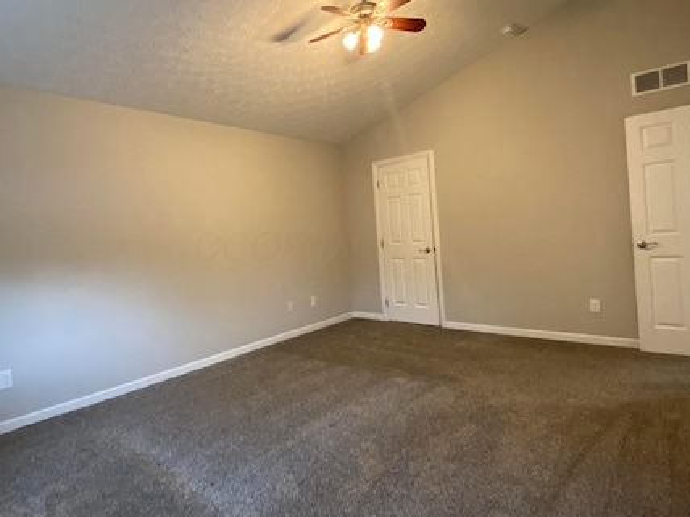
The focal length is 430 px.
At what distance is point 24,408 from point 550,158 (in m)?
4.95

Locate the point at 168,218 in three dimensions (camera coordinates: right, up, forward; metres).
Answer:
(-1.64, 0.37, 3.78)

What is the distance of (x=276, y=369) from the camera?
3.88 metres

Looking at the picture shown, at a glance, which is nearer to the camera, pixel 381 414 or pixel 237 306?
pixel 381 414

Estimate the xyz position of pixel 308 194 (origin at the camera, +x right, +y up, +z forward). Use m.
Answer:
(-0.48, 0.81, 5.31)

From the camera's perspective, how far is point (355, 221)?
19.2ft

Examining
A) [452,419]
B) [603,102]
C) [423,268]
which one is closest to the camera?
[452,419]

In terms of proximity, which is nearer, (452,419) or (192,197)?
(452,419)

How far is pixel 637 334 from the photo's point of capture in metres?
4.10

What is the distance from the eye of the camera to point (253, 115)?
4.28m

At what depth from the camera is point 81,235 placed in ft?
10.4

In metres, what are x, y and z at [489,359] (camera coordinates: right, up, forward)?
(1.23, -0.88, 3.97)

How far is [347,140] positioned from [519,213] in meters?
2.37

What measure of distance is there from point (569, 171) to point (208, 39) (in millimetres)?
3435

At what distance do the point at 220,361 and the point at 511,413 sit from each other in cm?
262

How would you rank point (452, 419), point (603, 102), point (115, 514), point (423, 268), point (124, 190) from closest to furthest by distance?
1. point (115, 514)
2. point (452, 419)
3. point (124, 190)
4. point (603, 102)
5. point (423, 268)

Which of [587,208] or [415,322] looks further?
[415,322]

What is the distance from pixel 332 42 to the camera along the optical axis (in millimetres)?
3507

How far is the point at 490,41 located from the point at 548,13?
53cm

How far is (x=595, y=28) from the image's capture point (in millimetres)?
4055

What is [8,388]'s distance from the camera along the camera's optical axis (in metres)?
2.79

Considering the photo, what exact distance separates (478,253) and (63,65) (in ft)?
13.8

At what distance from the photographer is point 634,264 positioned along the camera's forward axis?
4.03 metres
